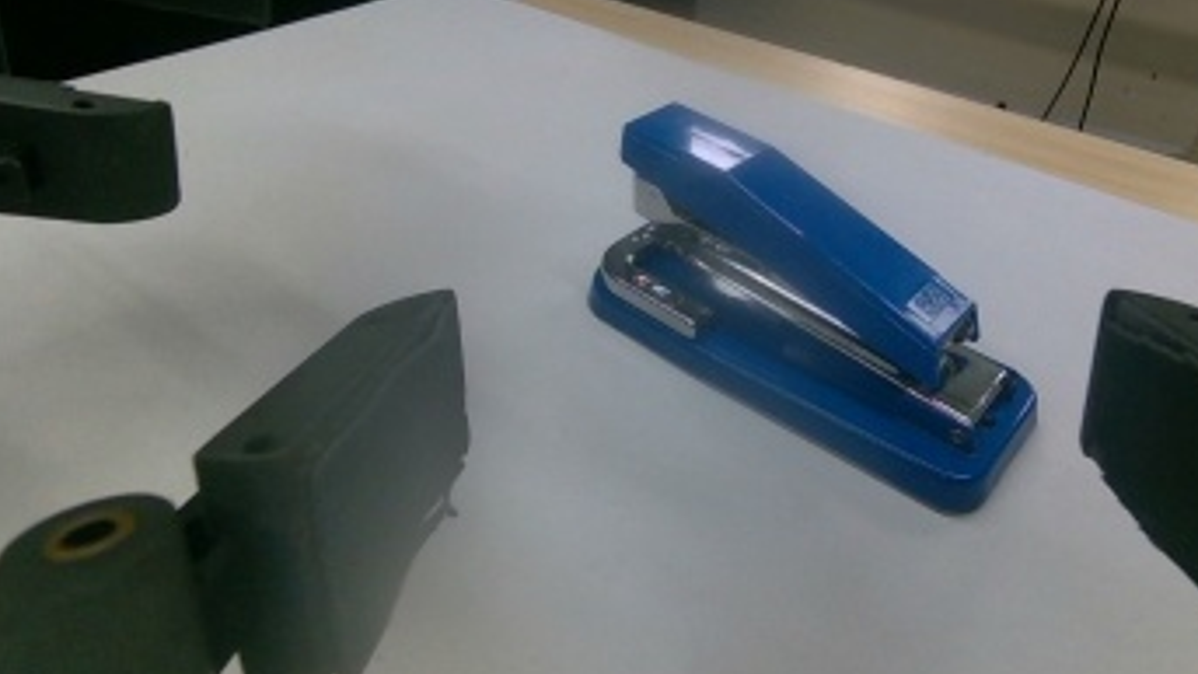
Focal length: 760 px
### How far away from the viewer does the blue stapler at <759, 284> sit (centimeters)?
21.5 centimeters

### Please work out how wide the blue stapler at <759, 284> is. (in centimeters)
5.9 centimeters

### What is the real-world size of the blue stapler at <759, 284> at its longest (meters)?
0.127 meters

